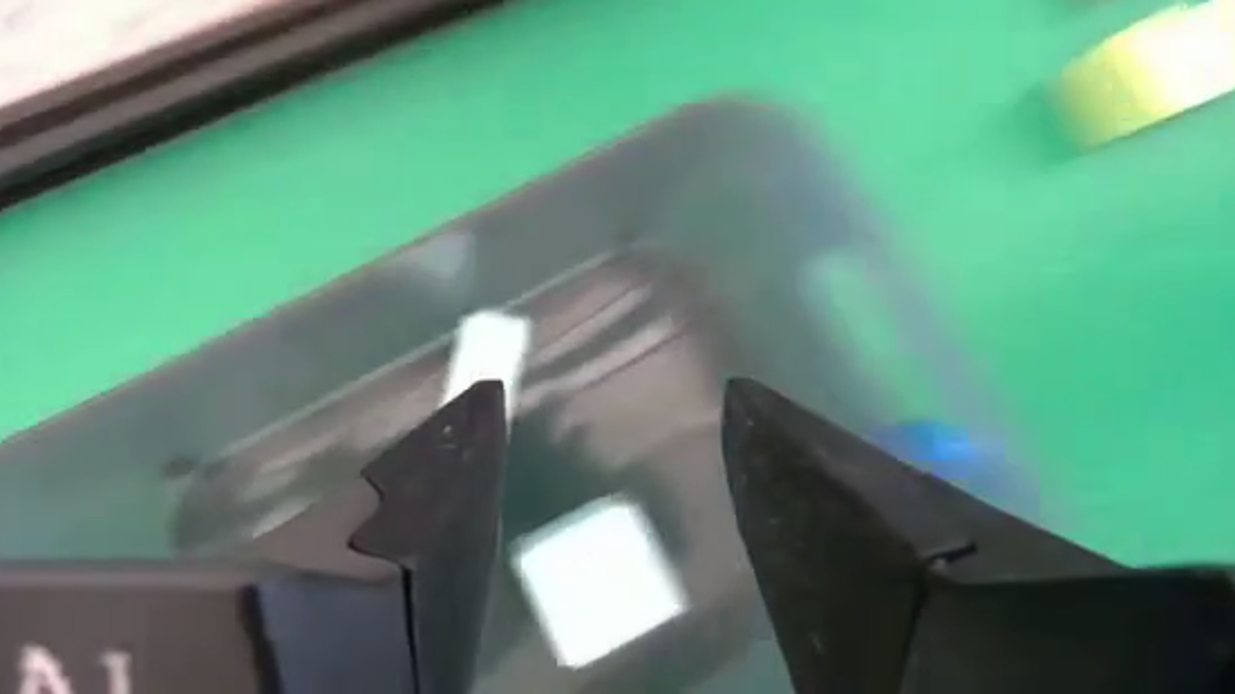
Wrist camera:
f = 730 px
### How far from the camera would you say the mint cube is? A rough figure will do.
7 inches

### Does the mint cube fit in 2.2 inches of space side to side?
Yes

